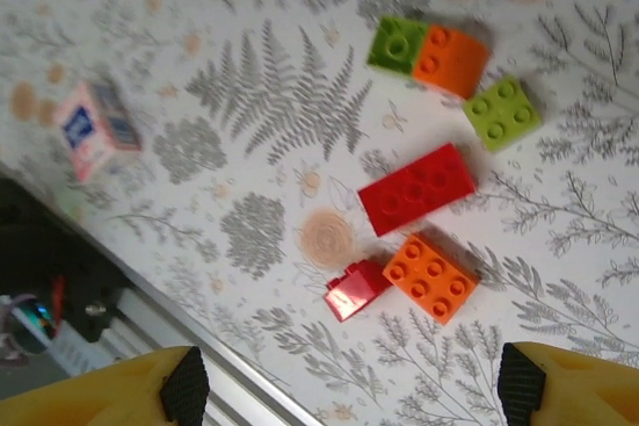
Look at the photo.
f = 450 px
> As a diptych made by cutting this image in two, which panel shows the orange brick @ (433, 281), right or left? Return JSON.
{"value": "right"}
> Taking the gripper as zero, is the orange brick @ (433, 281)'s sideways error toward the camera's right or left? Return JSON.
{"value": "right"}
